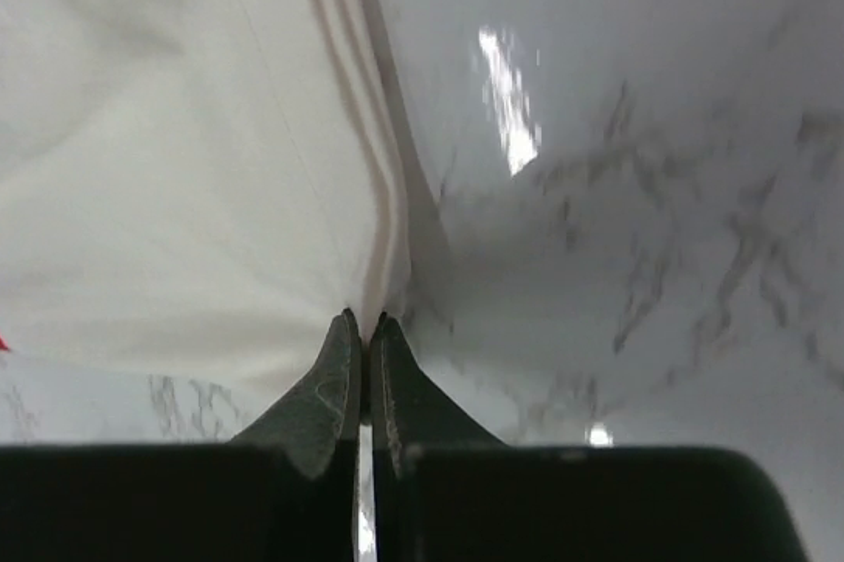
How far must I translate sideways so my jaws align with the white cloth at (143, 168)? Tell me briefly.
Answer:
Roughly 6.7 cm left.
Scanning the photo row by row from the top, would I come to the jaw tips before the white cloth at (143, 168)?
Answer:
No.
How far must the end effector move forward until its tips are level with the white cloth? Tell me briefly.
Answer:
About 5.3 cm.
